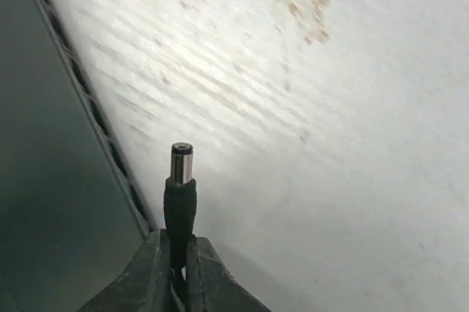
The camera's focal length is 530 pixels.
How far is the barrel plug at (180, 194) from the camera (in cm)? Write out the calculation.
Real size ~ 3.4 cm
Endpoints: (180, 142), (180, 268)
Size in pixels = 268 - 142 = 126 px
Depth = focal length * real size / size in pixels = 530 * 3.4 / 126 = 14.3 cm
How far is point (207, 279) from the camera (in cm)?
10.7
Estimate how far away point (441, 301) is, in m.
0.167
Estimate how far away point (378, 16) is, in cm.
16.7
